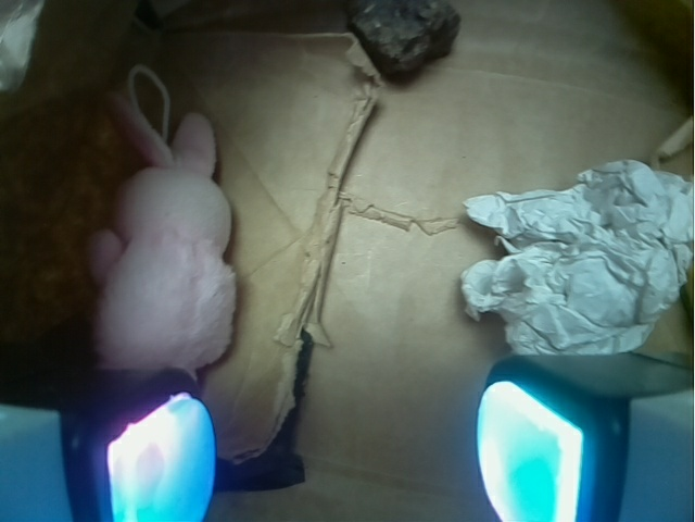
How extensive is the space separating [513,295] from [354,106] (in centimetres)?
8.4

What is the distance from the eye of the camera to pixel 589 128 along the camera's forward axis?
125 mm

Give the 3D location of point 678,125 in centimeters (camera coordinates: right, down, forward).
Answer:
(13.4, -5.4, 12.1)

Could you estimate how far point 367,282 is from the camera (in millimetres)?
128

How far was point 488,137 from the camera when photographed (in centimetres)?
12.8

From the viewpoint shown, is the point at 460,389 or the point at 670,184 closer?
the point at 670,184

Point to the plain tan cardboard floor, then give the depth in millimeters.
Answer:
[433,359], 125 millimeters

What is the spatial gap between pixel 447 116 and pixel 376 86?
0.029m

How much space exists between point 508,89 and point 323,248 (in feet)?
0.298

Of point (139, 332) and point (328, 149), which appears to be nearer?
point (139, 332)

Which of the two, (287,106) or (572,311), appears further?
(287,106)

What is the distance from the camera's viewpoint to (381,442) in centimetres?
12.5

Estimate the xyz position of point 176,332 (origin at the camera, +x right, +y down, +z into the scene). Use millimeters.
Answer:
(-41, 18, 95)

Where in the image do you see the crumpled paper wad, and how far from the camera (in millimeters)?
(575, 272), 88 millimeters

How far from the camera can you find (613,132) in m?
0.124

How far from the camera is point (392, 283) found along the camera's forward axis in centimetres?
12.7

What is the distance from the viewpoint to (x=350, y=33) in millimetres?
122

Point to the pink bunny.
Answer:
[169, 268]

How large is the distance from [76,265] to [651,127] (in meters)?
0.224

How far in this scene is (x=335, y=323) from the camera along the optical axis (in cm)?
12.8
